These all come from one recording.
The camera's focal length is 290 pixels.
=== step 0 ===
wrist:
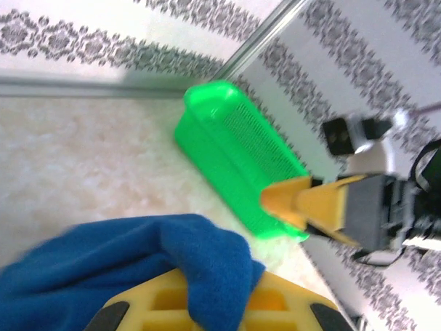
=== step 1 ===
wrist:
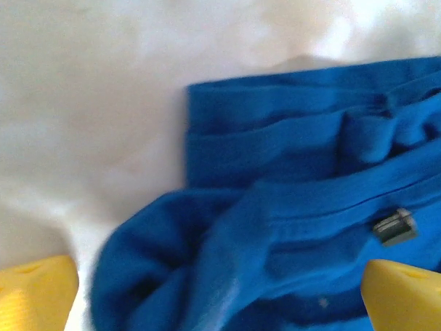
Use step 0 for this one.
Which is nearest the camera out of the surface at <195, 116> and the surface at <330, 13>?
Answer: Looking at the surface at <195, 116> and the surface at <330, 13>, what sits nearer the lens is the surface at <195, 116>.
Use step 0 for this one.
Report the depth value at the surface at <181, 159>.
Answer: Looking through the camera, the surface at <181, 159> is about 582mm away.
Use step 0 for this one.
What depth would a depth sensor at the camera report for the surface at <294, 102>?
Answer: The camera sees the surface at <294, 102> at a depth of 729mm.
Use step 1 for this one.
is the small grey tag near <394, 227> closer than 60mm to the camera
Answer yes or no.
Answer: No.
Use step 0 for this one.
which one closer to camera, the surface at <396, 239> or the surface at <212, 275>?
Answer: Of the surface at <396, 239> and the surface at <212, 275>, the shallower in depth is the surface at <212, 275>.
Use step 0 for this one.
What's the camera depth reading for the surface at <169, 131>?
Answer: Along the camera's viewing axis, the surface at <169, 131> is 607mm out.
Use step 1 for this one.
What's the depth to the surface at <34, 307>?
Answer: The surface at <34, 307> sits 73mm from the camera.
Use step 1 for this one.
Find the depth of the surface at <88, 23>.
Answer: Seen from the camera, the surface at <88, 23> lies at a depth of 83mm.
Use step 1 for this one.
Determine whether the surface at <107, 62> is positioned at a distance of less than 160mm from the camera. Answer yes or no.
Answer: Yes.
